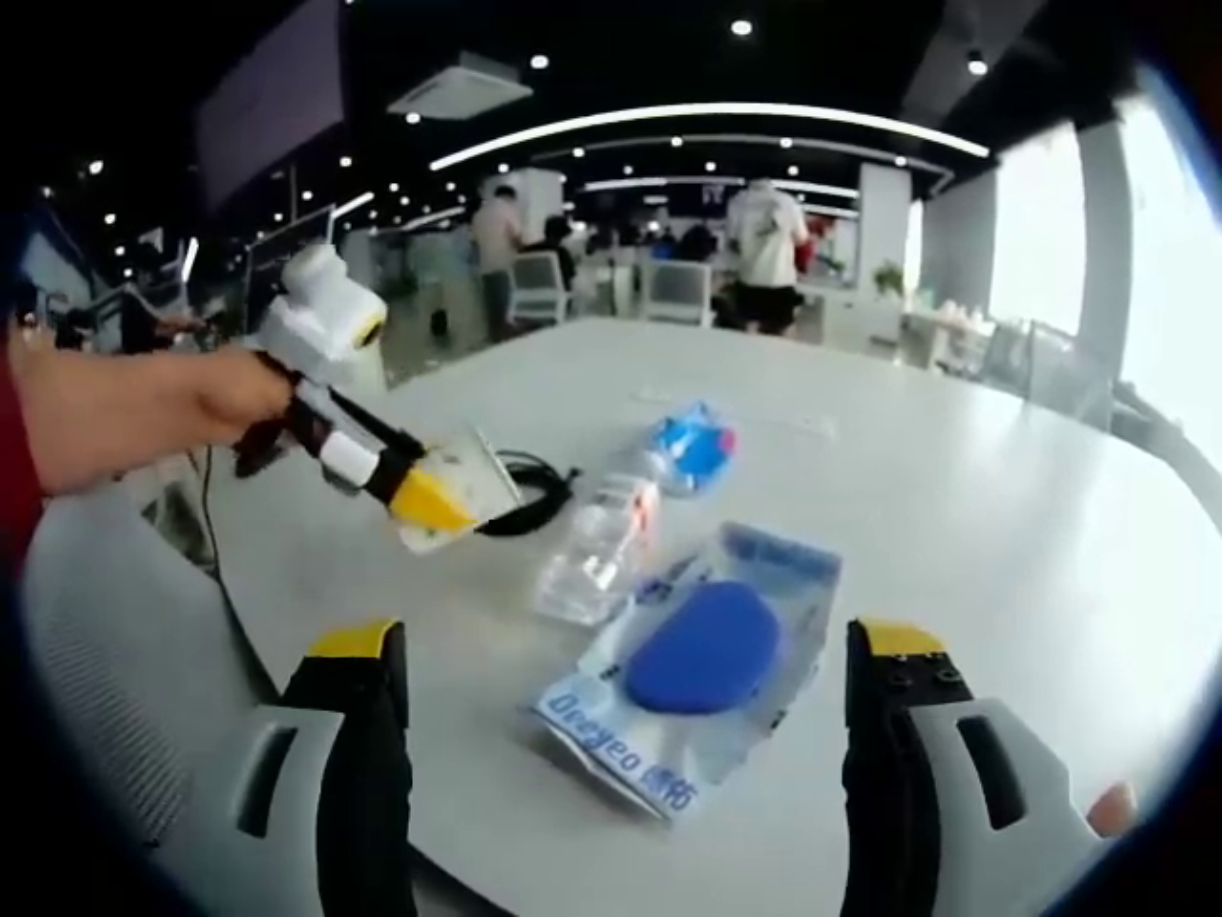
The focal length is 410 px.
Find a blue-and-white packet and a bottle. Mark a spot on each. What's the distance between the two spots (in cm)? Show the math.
Blue-and-white packet: pixel (663, 759), depth ≈ 15.5 cm
Bottle: pixel (587, 577), depth ≈ 25.1 cm
Offset in the image plane ≈ 8.0 cm
Depth offset = 25.1 − 15.5 = 9.6 cm
Total distance = √(offset in the image plane² + depth offset²) = √(8.0² + 9.6²) = 12.5 cm
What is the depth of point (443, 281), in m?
3.71
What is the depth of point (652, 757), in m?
0.15
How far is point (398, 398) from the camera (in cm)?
64.9
